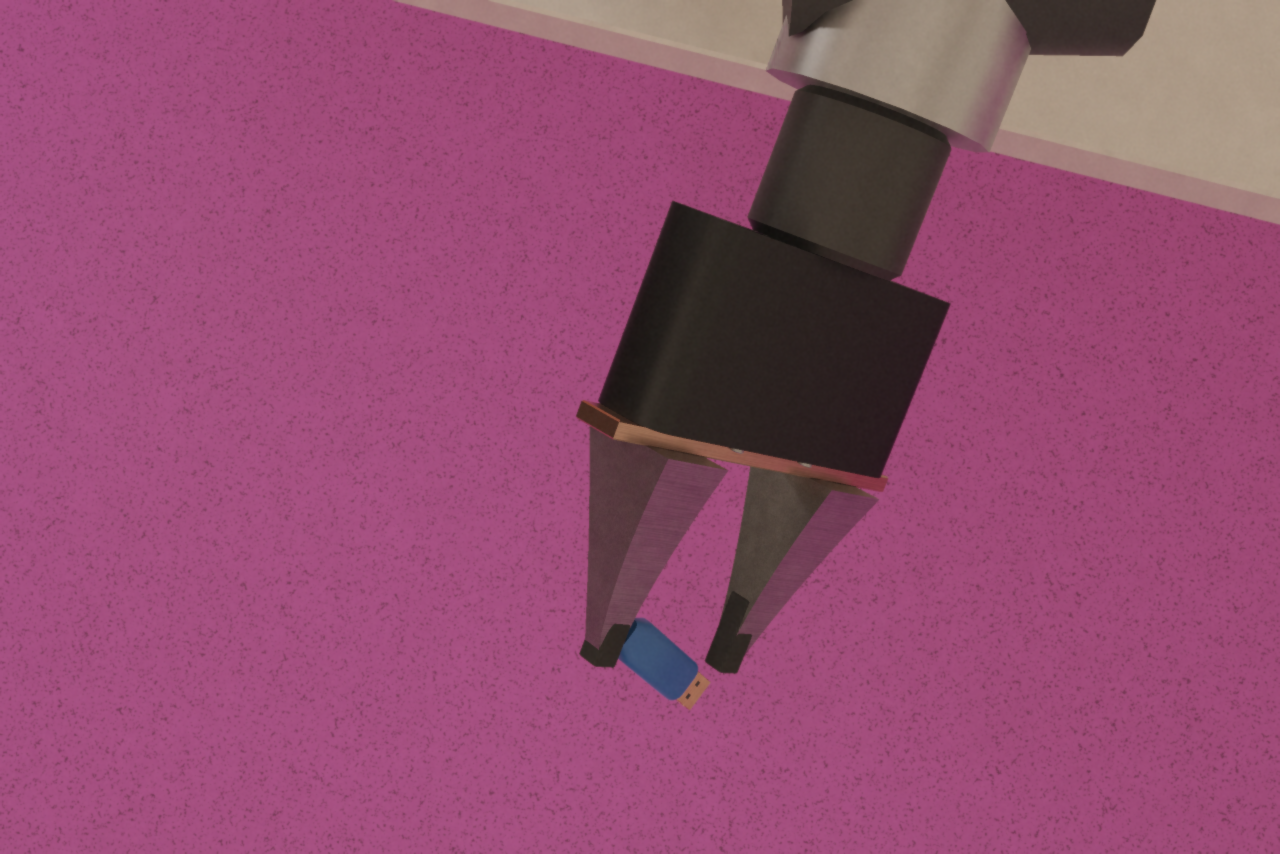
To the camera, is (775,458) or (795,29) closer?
(795,29)

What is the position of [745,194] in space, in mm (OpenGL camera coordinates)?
(111, 245, -1613)

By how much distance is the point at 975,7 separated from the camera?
437 mm

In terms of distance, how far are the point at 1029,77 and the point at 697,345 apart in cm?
38.4

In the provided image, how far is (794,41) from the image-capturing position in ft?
1.50

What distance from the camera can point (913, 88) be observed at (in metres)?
0.44

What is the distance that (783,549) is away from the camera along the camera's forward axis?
1.670ft

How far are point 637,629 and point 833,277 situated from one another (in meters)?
0.13

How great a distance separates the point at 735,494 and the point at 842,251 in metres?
1.08

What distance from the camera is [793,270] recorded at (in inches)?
17.91

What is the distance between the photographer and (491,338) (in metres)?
1.58

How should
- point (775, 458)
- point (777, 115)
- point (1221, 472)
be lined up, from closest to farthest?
1. point (775, 458)
2. point (1221, 472)
3. point (777, 115)

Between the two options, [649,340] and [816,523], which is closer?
[649,340]

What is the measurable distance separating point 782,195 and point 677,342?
0.06 meters

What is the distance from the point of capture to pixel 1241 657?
147.6 centimetres

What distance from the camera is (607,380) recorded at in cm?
45.7

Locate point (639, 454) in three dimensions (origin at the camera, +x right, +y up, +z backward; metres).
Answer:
(0.000, -0.008, -0.453)

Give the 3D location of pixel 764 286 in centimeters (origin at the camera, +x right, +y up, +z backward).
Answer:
(3.7, 4.1, -44.9)

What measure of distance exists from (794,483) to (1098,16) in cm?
17.3

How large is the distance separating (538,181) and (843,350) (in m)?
1.18

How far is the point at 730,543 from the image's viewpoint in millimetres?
1521

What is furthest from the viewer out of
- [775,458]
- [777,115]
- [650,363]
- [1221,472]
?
[777,115]

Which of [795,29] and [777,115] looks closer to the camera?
[795,29]
